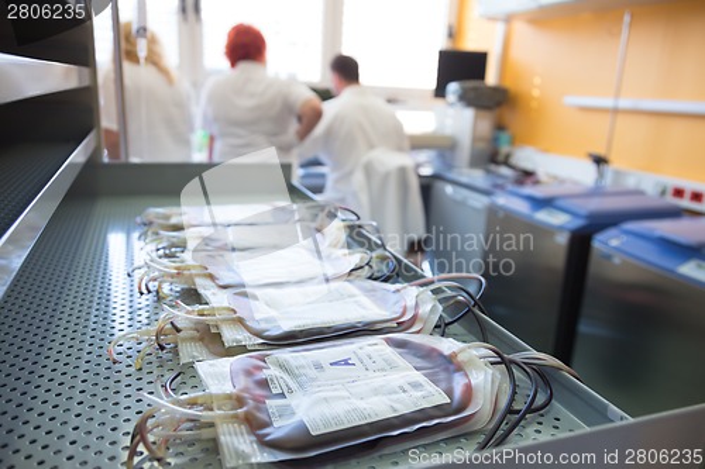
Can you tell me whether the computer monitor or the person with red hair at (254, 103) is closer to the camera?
person with red hair
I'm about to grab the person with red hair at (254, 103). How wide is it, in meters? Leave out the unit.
0.56
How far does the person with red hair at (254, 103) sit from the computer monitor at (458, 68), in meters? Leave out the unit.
1.67
